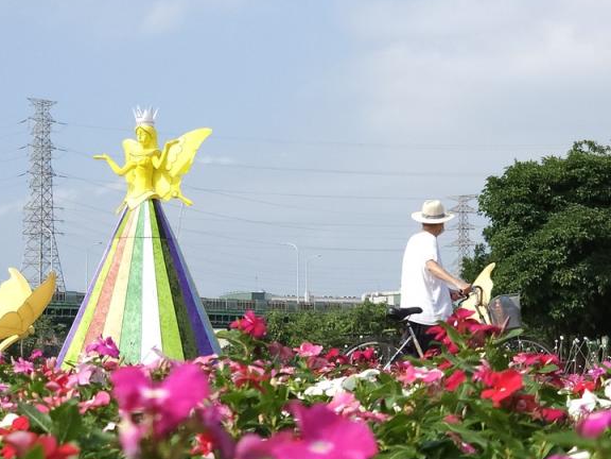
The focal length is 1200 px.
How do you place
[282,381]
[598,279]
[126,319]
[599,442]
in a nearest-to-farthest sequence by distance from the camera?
[599,442], [282,381], [126,319], [598,279]

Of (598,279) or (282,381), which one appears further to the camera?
(598,279)

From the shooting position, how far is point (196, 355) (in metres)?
12.1

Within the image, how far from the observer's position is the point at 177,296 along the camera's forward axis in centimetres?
1213

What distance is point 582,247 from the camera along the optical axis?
37.0 meters

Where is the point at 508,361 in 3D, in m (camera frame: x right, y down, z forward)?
(0.72, 0.47, 4.31)

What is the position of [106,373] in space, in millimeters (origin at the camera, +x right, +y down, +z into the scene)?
(-698, 505, 4176)

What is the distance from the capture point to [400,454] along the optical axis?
2.61 meters

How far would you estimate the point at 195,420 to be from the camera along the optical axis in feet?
4.10

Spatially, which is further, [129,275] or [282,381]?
[129,275]

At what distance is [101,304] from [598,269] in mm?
26259

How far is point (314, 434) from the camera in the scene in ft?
4.16

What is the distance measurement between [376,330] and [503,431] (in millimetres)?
43901

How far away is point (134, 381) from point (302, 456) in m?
0.19

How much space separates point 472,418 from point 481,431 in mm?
163

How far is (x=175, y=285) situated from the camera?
40.1ft

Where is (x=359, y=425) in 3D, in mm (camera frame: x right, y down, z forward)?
(59, 215, 1318)

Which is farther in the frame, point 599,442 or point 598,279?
point 598,279

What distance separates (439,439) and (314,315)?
173ft

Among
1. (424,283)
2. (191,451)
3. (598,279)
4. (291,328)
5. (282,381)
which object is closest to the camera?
(191,451)

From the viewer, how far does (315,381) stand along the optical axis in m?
4.61

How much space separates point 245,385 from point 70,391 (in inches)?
20.7

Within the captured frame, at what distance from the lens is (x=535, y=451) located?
2648 mm
